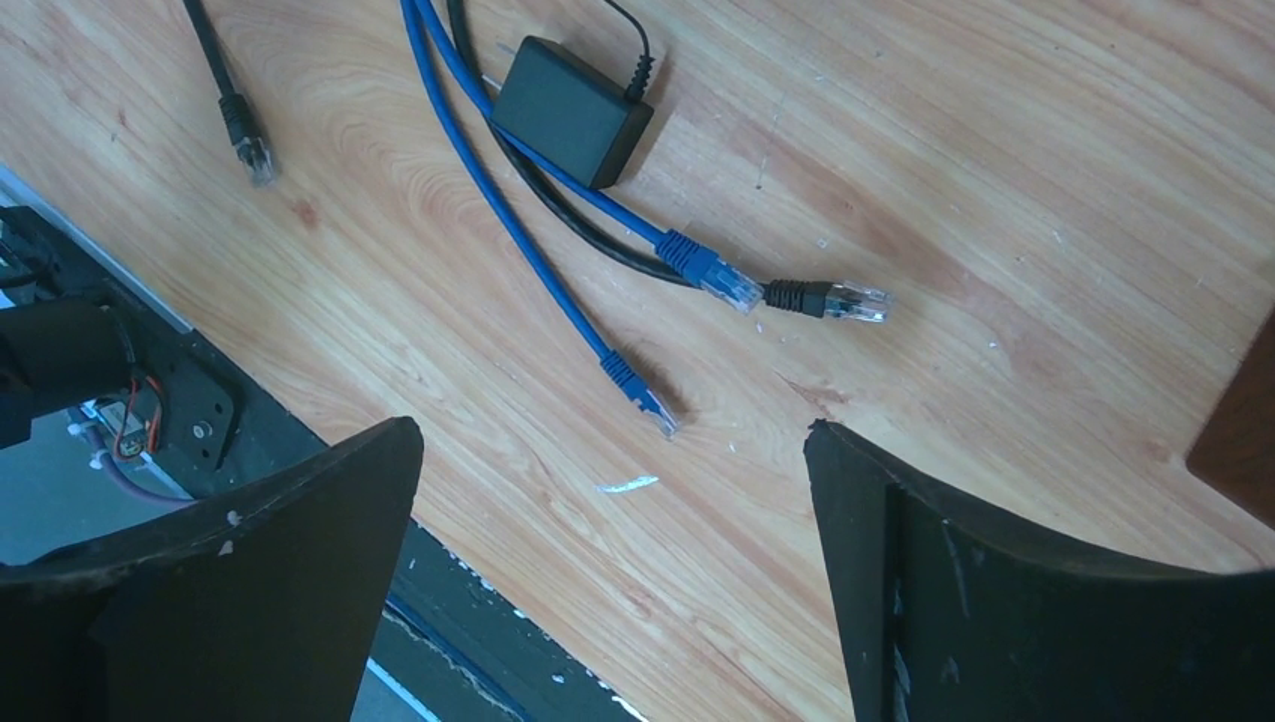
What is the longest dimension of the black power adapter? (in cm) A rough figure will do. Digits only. 5
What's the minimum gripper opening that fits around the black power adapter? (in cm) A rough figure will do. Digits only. 4
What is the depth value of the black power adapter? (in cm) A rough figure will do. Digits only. 23
